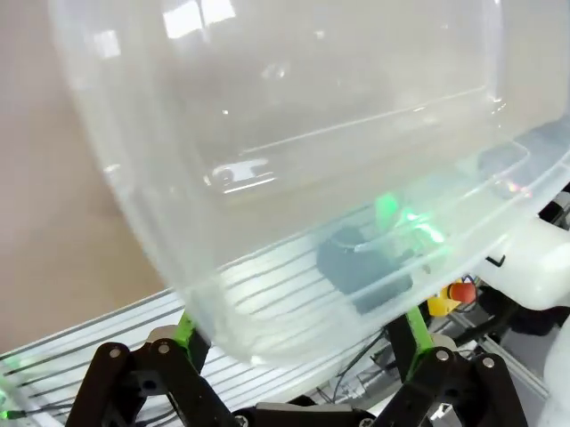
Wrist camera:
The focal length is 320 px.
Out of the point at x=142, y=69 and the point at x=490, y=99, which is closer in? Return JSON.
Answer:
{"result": "point at x=142, y=69"}
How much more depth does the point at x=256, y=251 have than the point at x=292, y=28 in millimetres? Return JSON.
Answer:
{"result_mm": 48}
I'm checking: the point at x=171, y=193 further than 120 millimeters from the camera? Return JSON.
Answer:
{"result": true}
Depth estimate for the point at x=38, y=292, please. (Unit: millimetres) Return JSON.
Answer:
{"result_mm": 153}
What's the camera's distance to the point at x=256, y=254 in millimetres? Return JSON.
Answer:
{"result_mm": 205}
